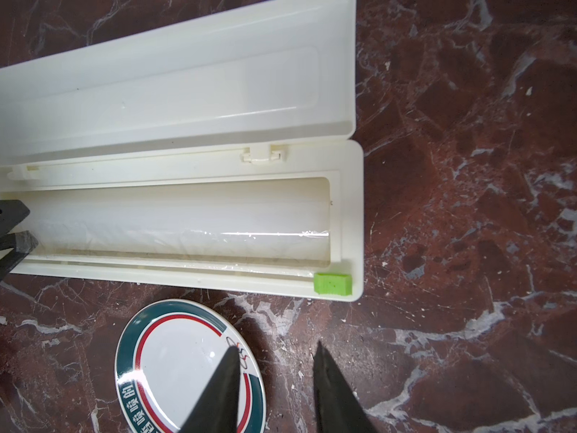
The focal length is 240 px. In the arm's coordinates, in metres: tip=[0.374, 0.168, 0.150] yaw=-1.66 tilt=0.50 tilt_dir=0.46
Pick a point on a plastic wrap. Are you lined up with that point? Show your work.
Plastic wrap: pixel (180, 233)
Spot straight below the gripper: (304, 297)
Error right in the picture ≈ -0.098 m
Error up in the picture ≈ 0.035 m
Picture right, in the arm's axes = (cos(yaw), sin(yaw)) = (cos(-1.66), sin(-1.66)) = (-0.089, -0.996)
Picture up, in the arm's axes = (-sin(yaw), cos(yaw)) = (0.996, -0.089)
Move = error right · picture right + error up · picture up = -0.098 · (-0.089, -0.996) + 0.035 · (0.996, -0.089) = (0.044, 0.094) m
New position = tip + move = (0.374, 0.168) + (0.044, 0.094) = (0.418, 0.262) m
Distance to move = √(0.044² + 0.094²) = 0.104 m
Lined up (within 0.02 m)? 0.104 ≥ 0.02, so no
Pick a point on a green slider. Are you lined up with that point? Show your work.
Green slider: pixel (333, 284)
Spot straight below the gripper: (304, 297)
Error right in the picture ≈ 0.019 m
Error up in the picture ≈ 0.013 m
Picture right, in the arm's axes = (cos(yaw), sin(yaw)) = (cos(-1.66), sin(-1.66)) = (-0.089, -0.996)
Picture up, in the arm's axes = (-sin(yaw), cos(yaw)) = (0.996, -0.089)
Move = error right · picture right + error up · picture up = 0.019 · (-0.089, -0.996) + 0.013 · (0.996, -0.089) = (0.011, -0.020) m
New position = tip + move = (0.374, 0.168) + (0.011, -0.020) = (0.385, 0.148) m
Distance to move = √(0.011² + (-0.020)²) = 0.023 m
Lined up (within 0.02 m)? 0.023 ≥ 0.02, so no
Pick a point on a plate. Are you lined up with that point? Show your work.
Plate: pixel (184, 367)
Spot straight below the gripper: (304, 297)
Error right in the picture ≈ -0.147 m
Error up in the picture ≈ -0.113 m
Picture right, in the arm's axes = (cos(yaw), sin(yaw)) = (cos(-1.66), sin(-1.66)) = (-0.089, -0.996)
Picture up, in the arm's axes = (-sin(yaw), cos(yaw)) = (0.996, -0.089)
Move = error right · picture right + error up · picture up = -0.147 · (-0.089, -0.996) + (-0.113) · (0.996, -0.089) = (-0.099, 0.156) m
New position = tip + move = (0.374, 0.168) + (-0.099, 0.156) = (0.275, 0.324) m
Distance to move = √((-0.099)² + 0.156²) = 0.185 m
Lined up (within 0.02 m)? 0.185 ≥ 0.02, so no
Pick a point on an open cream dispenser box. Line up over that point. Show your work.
Open cream dispenser box: pixel (162, 93)
Spot straight below the gripper: (304, 297)
Error right in the picture ≈ -0.103 m
Error up in the picture ≈ 0.130 m
Picture right, in the arm's axes = (cos(yaw), sin(yaw)) = (cos(-1.66), sin(-1.66)) = (-0.089, -0.996)
Picture up, in the arm's axes = (-sin(yaw), cos(yaw)) = (0.996, -0.089)
Move = error right · picture right + error up · picture up = -0.103 · (-0.089, -0.996) + 0.130 · (0.996, -0.089) = (0.139, 0.091) m
New position = tip + move = (0.374, 0.168) + (0.139, 0.091) = (0.513, 0.259) m
Distance to move = √(0.139² + 0.091²) = 0.166 m
Already lined up (within 0.02 m)? 0.166 ≥ 0.02, so no
